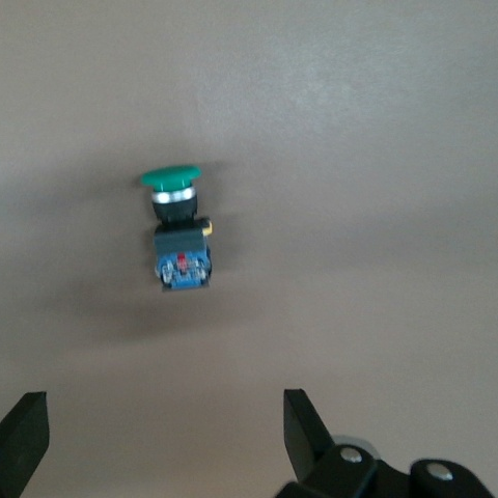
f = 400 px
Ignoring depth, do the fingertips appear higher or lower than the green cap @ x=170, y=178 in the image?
lower

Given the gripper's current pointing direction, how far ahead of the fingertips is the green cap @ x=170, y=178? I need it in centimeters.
9.7 cm

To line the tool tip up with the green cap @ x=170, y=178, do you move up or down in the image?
up

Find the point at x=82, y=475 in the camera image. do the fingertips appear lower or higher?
higher

